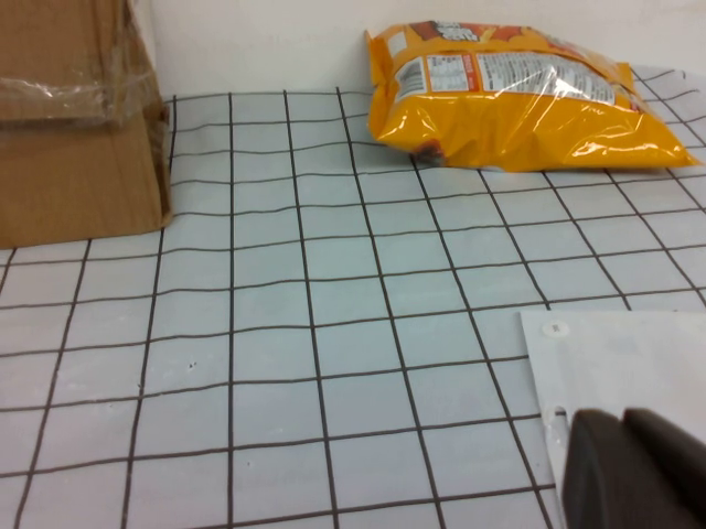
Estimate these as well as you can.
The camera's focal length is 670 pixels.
Using depth, how far is the white plate at (629, 357) from the orange bag at (520, 95)? Give it in cm. A rough figure will do.
22 centimeters
Which is farther away in this picture, the orange bag or the white plate?
the orange bag
I'd like the real length of the orange bag, please. Give it in cm. A rough figure will do.
22 centimeters
